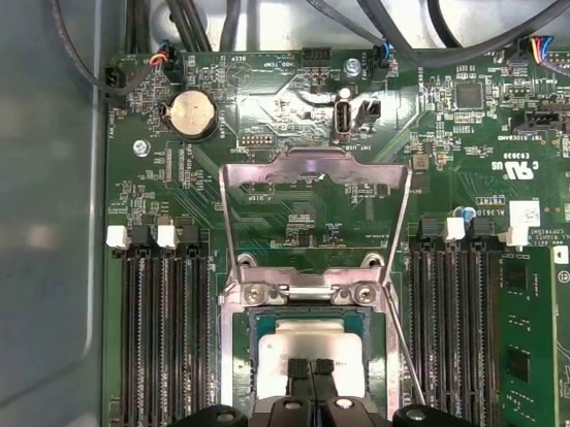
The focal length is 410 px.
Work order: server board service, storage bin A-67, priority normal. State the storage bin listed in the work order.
The storage bin listed is A-67.
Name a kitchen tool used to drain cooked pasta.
A colander
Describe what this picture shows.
A black gripper reaches toward a processor socket with its metal frame raised, on a green computer motherboard with memory slots on both sides.
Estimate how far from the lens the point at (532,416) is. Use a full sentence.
The distance between the lens and the point at (532,416) is 14.7 centimetres.
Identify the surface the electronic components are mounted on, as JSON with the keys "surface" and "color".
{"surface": "circuit board", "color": "green"}
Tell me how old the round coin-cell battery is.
The photo can't show the battery's age, so I can't tell.
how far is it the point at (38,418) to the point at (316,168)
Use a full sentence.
The point at (316,168) lies at a distance from the point at (38,418) of about 13.7 centimetres.
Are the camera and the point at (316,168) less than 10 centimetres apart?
no
